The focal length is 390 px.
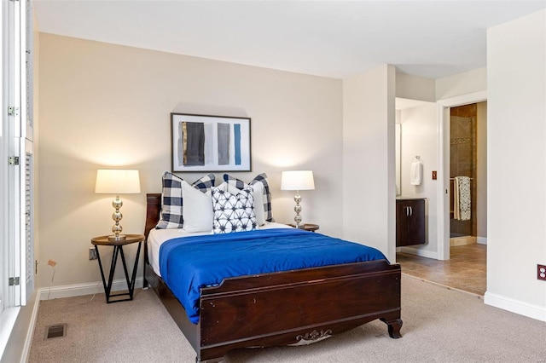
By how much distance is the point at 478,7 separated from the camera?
9.57ft

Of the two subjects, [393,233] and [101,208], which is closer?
[101,208]

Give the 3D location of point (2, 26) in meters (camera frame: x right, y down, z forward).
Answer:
(-1.24, -0.71, 1.77)

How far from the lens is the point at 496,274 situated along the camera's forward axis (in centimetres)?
329

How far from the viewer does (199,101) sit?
4.10 m

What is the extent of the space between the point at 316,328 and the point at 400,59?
10.2 ft

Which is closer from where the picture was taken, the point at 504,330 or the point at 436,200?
the point at 504,330

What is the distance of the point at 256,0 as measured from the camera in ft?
9.16

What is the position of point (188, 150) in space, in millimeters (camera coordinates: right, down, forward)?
(-885, -325, 4023)

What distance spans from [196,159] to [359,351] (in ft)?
8.17

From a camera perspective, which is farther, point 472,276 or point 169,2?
point 472,276

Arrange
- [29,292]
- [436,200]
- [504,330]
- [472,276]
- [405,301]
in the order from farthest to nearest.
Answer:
[436,200] > [472,276] > [405,301] > [504,330] > [29,292]

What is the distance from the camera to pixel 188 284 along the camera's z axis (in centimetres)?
220

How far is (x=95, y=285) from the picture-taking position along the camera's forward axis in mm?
3637

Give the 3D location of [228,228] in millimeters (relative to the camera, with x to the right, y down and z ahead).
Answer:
(-388, 411, 3346)

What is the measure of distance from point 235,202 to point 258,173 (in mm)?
1062

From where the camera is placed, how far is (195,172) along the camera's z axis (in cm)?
407

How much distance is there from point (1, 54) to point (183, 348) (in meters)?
1.91

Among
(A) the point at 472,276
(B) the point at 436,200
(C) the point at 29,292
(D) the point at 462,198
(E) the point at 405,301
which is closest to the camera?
(C) the point at 29,292

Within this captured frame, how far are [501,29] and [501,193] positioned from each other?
54.3 inches

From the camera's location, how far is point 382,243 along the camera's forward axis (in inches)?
175

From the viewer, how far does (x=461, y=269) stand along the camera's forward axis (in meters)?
4.56

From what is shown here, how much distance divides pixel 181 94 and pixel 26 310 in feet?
7.89
